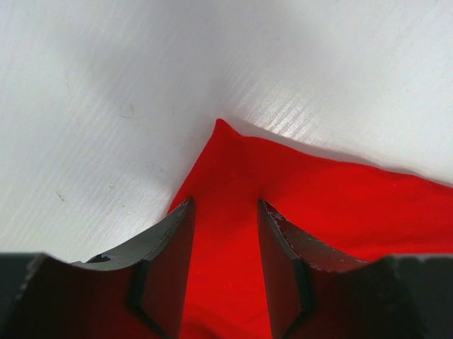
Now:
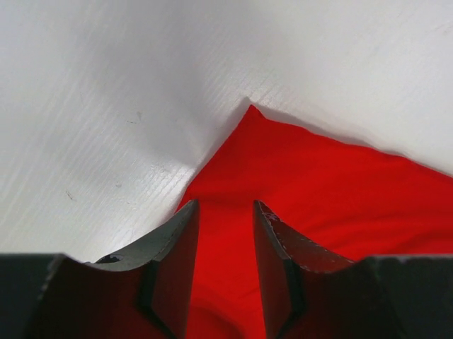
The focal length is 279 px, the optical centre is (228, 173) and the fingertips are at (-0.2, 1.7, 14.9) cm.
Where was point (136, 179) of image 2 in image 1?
[131, 179]
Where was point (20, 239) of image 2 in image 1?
[11, 242]
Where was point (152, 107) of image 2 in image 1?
[146, 100]
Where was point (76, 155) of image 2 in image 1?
[65, 152]
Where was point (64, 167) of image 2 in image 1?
[54, 164]
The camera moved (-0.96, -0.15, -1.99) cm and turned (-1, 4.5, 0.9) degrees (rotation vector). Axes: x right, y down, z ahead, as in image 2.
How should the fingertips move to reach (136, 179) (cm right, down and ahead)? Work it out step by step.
Same point in image 1: (131, 179)
Lens distortion: small
Without the rotation = (131, 179) rotated by (1, -4.5, -0.9) degrees = (106, 176)
Shift in x = 106 - 136 = -30 px
Pixels from centre = 106 - 228 = -122 px
Depth = (focal length * move right - pixels from centre * move ahead) / shift = (279 * (-0.96) - (-122) * (-1.99)) / (-30) = (-267.84 - 242.78) / (-30) = -510.62 / (-30) = 17.0 cm
Right of the camera = (x - centre x) * depth / focal length = (136 - 228) * 17.0 / 279 = -5.6 cm
Down from the camera = (y - centre y) * depth / focal length = (179 - 173) * 17.0 / 279 = 0.4 cm
From the fingertips = (right, down, depth) - fingertips = (-5.6, 0.4, 17.0) - (-0.2, 1.7, 14.9) = (-5.4, -1.3, 2.1) cm
If I closed now, would that point be between the fingertips? no
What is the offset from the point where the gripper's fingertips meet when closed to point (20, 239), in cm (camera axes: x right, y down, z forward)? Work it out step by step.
Same point in image 1: (11, 242)
Lens distortion: small
Without the rotation = (11, 242) rotated by (1, -4.5, -0.9) degrees = (-24, 245)
Shift in x = -24 - 20 = -44 px
Pixels from centre = -24 - 228 = -252 px
Depth = (focal length * move right - pixels from centre * move ahead) / shift = (279 * (-0.96) - (-252) * (-1.99)) / (-44) = (-267.84 - 501.48) / (-44) = -769.32 / (-44) = 17.5 cm
Right of the camera: about -13.3 cm
Down from the camera: about 4.2 cm
From the fingertips = (right, down, depth) - fingertips = (-13.3, 4.2, 17.5) - (-0.2, 1.7, 14.9) = (-13.1, 2.5, 2.6) cm
If I closed now, would that point be between the fingertips? no
